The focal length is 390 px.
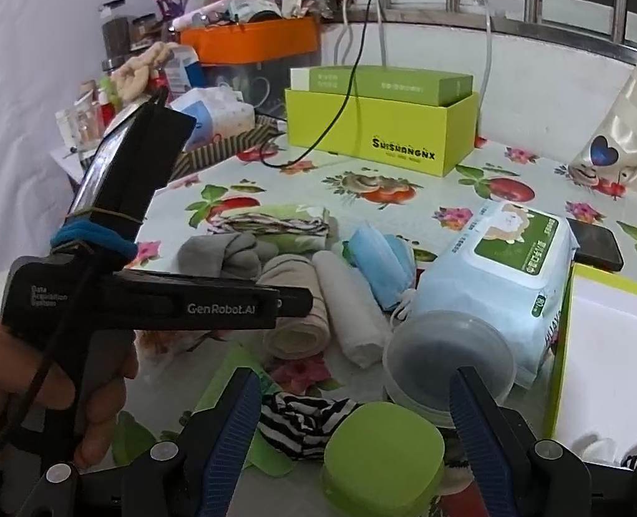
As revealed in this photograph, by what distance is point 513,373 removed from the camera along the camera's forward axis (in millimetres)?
169

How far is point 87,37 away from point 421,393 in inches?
48.51

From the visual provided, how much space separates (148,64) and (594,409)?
980mm

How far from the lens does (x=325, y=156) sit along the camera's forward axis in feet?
1.859

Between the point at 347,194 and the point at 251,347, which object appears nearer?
the point at 251,347

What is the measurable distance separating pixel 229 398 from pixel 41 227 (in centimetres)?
123.7

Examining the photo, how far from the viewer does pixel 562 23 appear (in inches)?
17.46

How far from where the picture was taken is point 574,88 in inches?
17.27

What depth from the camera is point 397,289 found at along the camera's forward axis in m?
0.273

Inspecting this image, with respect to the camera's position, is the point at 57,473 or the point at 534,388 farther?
the point at 534,388

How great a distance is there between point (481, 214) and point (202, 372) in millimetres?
245

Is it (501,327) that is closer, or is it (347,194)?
(501,327)

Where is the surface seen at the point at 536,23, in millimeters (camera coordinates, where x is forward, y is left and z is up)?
(437, -321, 368)

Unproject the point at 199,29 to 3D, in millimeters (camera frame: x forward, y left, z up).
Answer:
(655, 249, 464)

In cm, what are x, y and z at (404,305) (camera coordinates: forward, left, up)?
(26.5, -6.1, -3.3)

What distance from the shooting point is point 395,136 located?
1.630 feet

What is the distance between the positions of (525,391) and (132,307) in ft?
0.779

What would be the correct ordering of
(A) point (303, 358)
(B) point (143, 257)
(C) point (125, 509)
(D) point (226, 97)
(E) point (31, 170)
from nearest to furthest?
(C) point (125, 509), (A) point (303, 358), (B) point (143, 257), (D) point (226, 97), (E) point (31, 170)

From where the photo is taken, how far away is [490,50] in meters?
0.504

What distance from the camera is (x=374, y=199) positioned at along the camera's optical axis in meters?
0.441

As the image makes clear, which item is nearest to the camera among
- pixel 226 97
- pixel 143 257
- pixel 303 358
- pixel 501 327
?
pixel 501 327

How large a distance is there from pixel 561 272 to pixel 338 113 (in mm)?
394

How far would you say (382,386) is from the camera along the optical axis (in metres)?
0.240
